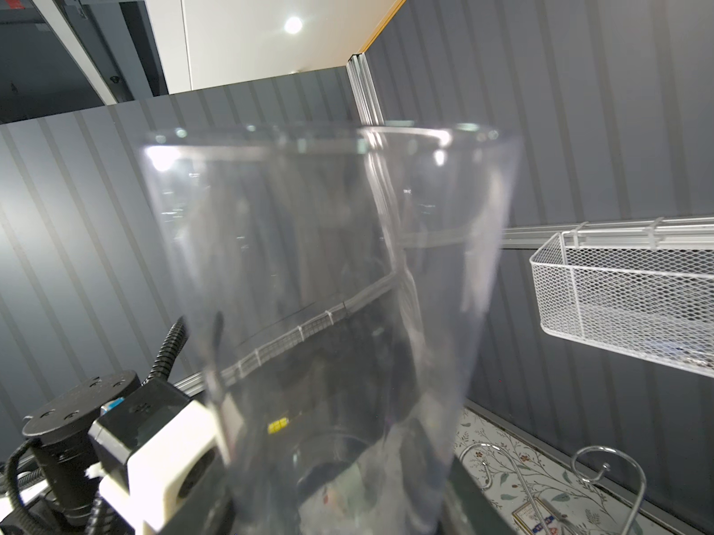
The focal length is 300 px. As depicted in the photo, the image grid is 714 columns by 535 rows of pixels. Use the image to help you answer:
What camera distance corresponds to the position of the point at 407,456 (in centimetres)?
6.1

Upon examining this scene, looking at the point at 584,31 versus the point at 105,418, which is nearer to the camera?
the point at 105,418

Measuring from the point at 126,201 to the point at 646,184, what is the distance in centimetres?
85.4

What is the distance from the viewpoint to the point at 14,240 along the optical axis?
0.502m

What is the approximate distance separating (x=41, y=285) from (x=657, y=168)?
0.983 metres

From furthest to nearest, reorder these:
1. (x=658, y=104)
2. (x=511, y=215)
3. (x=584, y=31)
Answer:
(x=511, y=215) → (x=584, y=31) → (x=658, y=104)

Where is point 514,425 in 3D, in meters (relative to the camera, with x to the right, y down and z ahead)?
(0.398, 0.377, 0.800)

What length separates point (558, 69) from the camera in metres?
0.443

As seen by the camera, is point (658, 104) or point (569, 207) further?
point (569, 207)

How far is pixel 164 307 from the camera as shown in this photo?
61.7cm

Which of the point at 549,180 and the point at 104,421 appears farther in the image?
the point at 549,180

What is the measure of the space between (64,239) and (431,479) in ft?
2.430

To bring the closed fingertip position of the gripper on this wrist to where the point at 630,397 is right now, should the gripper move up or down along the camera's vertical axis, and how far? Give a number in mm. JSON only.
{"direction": "down", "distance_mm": 154}

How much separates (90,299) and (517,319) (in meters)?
0.875

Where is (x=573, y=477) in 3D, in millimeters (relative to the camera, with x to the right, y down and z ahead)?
(422, 386, 624)

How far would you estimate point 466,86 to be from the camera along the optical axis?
570 mm

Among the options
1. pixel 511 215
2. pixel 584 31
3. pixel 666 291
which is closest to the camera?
pixel 666 291

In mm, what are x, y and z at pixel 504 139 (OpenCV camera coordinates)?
(252, -209, 532)

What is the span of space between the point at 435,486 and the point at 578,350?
2.126 ft

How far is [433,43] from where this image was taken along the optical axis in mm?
594

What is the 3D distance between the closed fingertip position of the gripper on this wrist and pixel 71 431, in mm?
170

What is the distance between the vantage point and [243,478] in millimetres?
63

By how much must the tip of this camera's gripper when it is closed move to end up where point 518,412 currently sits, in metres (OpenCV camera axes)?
(0.403, 0.287, 0.680)

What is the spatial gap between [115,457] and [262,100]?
732mm

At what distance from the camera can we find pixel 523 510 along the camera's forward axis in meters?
0.583

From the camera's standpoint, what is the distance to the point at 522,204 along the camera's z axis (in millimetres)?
566

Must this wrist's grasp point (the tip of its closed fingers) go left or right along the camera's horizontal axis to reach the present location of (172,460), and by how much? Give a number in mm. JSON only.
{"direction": "left", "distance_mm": 59}
